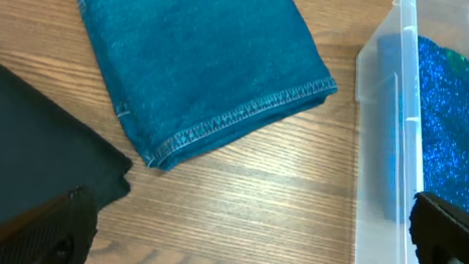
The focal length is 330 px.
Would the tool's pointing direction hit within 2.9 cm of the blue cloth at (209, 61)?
No
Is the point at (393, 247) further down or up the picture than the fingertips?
Down
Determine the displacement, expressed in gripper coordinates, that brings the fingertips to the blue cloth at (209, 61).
Left by 4.0 cm; down by 4.2 cm; forward by 21.6 cm
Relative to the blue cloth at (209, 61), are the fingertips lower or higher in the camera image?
Lower
